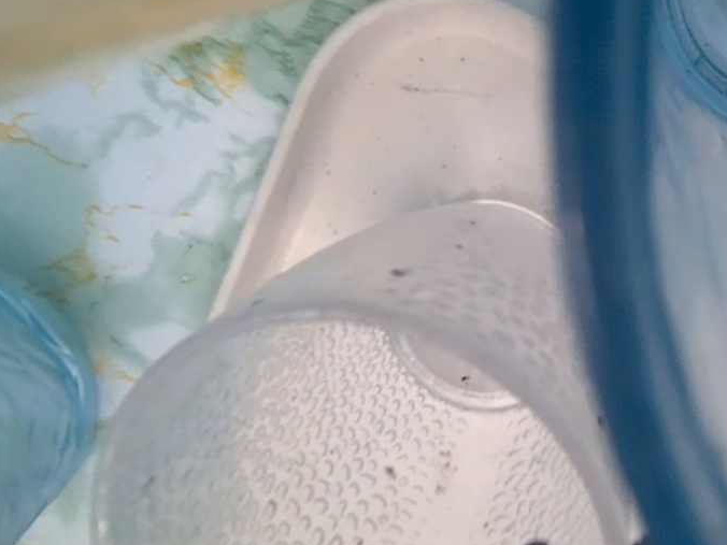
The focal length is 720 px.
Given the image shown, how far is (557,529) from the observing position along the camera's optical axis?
0.13 meters

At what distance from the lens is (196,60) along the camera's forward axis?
0.18 metres

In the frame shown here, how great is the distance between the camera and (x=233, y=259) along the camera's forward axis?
17.7cm

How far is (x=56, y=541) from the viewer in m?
0.24

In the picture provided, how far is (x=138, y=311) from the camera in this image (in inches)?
8.18

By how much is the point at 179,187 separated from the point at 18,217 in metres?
0.04

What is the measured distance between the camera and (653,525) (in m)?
0.16

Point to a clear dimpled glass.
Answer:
(322, 521)

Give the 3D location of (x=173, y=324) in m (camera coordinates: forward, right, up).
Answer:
(0.206, -0.043, -0.011)

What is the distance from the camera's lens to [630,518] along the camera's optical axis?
3.84 inches

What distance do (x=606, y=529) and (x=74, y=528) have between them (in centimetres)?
18.0

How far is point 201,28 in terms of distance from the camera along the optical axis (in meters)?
0.17

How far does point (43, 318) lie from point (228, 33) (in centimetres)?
8.2

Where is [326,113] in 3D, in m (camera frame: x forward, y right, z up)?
(0.167, -0.007, 0.033)
